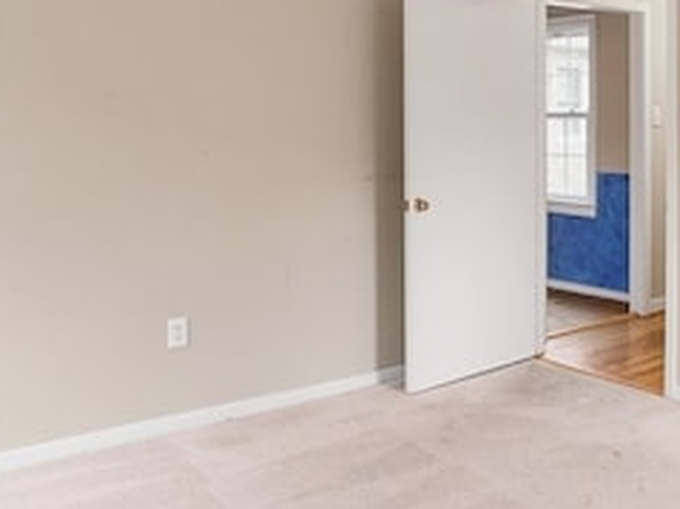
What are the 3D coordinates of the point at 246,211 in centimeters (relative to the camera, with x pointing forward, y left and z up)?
(389, 39, 20)

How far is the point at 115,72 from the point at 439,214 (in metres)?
1.59

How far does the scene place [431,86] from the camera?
401 cm

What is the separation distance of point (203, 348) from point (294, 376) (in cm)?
47

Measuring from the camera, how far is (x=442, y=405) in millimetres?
3996

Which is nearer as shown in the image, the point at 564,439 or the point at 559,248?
the point at 564,439

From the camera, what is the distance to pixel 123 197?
360 cm

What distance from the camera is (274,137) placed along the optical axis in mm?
3913

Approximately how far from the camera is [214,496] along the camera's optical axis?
3.21 metres

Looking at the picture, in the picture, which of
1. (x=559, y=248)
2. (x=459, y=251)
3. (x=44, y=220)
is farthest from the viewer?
(x=559, y=248)

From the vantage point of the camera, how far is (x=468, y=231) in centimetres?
426

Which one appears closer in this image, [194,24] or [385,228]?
[194,24]

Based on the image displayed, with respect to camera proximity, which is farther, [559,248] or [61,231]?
[559,248]

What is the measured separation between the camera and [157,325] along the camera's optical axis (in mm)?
3752

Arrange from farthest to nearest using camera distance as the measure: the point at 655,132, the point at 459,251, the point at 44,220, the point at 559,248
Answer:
1. the point at 559,248
2. the point at 655,132
3. the point at 459,251
4. the point at 44,220

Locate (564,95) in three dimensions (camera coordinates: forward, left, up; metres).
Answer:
(6.06, -1.66, 1.17)

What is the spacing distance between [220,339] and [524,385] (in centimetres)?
146

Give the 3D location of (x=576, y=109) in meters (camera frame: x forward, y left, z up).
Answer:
(5.99, -1.72, 1.05)

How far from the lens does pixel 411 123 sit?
3.98 m

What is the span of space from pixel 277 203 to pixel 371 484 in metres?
1.34

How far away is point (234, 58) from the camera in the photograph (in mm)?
3763

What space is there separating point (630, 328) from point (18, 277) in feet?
11.3

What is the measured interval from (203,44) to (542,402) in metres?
2.18
